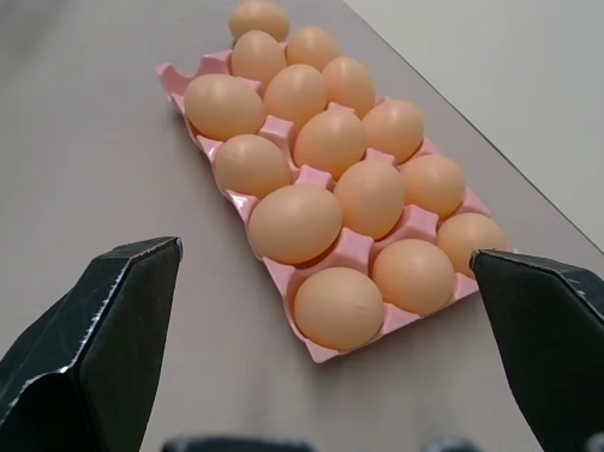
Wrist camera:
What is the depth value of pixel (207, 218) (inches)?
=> The camera is 11.2 inches from pixel (207, 218).
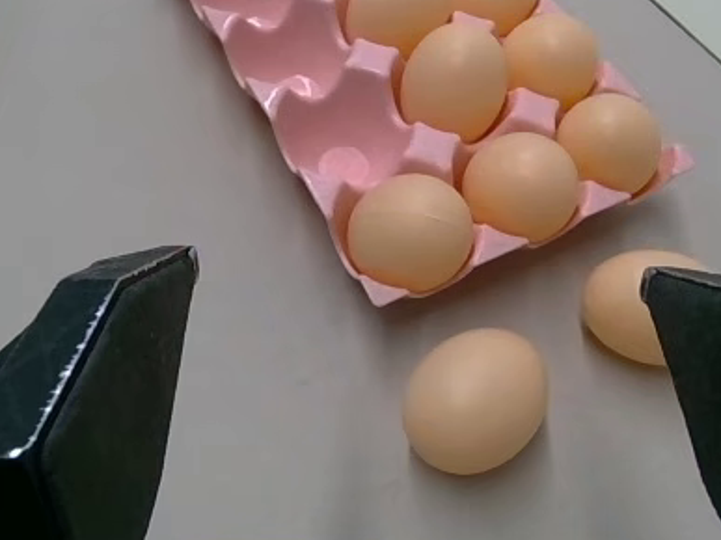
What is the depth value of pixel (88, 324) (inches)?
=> The camera is 2.7 inches from pixel (88, 324).
